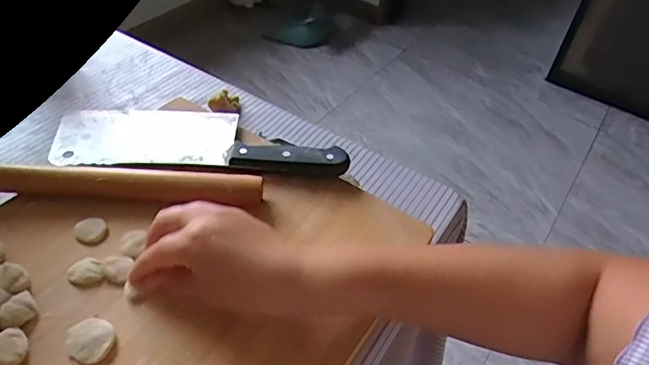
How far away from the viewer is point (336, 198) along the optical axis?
47.4 centimetres

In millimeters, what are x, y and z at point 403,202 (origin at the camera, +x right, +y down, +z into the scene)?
(84, 21, 549)

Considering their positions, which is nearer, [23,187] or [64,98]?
[23,187]

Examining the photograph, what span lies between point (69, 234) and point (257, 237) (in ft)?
0.555

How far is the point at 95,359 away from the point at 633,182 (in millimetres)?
1910

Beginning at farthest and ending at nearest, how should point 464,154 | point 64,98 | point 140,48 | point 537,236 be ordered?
point 464,154, point 537,236, point 140,48, point 64,98

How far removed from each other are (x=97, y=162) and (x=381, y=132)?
1444mm

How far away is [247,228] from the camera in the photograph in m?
0.364

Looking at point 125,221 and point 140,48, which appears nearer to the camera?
point 125,221

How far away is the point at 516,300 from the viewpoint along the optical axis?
0.338 meters

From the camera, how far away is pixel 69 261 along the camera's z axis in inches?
15.69

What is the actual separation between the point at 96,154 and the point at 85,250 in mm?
115

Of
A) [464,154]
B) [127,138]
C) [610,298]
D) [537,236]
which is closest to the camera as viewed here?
[610,298]

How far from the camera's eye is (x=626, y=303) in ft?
1.059

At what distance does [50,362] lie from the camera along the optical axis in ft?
1.122

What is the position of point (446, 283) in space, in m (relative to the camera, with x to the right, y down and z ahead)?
(0.080, 0.067, 0.342)

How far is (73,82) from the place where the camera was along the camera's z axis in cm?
60.1

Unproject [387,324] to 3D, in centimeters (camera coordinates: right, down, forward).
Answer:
(4.3, 9.8, 35.6)

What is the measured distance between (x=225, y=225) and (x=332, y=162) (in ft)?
0.516

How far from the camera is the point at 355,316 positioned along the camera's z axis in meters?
0.349

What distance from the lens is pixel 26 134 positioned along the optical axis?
531 millimetres

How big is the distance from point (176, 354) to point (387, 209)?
0.216 m

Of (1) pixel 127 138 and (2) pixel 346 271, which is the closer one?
(2) pixel 346 271
